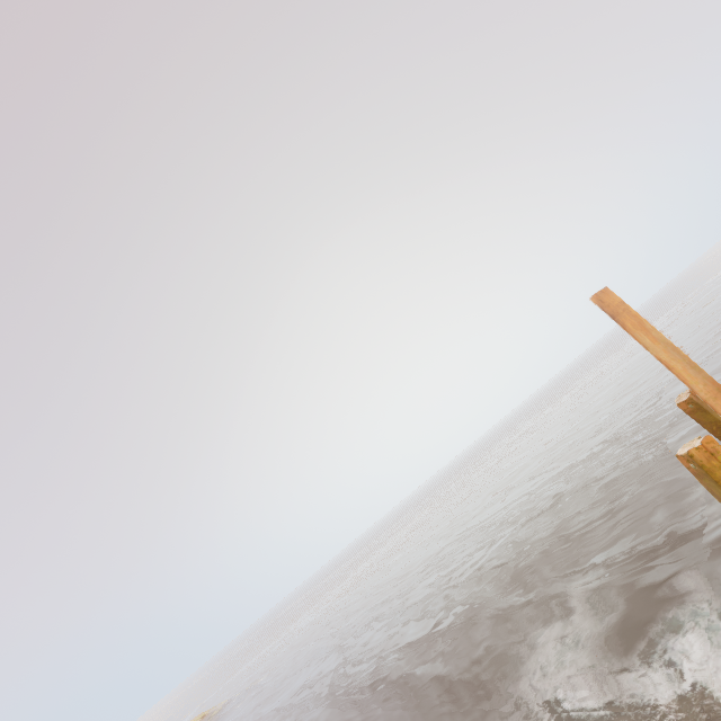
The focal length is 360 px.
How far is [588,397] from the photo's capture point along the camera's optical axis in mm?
53062

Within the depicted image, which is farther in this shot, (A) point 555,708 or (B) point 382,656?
(B) point 382,656

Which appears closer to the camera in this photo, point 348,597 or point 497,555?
point 497,555

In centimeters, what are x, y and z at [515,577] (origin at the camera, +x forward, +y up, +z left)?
(1589, -956, -683)

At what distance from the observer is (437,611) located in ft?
63.2

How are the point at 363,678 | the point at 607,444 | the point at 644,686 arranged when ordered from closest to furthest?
the point at 644,686 < the point at 363,678 < the point at 607,444

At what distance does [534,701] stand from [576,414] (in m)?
45.0

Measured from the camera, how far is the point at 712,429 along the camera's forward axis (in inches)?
326

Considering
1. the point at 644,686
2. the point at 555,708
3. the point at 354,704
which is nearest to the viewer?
the point at 644,686

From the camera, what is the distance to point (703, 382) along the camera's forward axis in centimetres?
532

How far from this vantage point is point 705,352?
87.2 feet

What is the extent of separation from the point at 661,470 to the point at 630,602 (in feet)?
25.5

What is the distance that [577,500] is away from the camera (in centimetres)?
1869

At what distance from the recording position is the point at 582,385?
252 ft

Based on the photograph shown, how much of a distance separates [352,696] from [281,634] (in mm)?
72278

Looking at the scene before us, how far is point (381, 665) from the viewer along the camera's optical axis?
18.3 metres

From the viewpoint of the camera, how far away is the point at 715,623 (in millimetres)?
7125

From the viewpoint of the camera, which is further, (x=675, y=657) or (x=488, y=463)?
(x=488, y=463)

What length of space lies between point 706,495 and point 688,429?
272 inches

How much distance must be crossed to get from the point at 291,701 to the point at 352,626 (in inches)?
313

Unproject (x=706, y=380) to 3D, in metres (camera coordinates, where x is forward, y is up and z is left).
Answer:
(5.30, -0.29, -5.10)

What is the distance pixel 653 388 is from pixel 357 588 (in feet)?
146

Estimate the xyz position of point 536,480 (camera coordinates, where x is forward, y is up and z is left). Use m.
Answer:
(29.58, -9.84, -14.47)
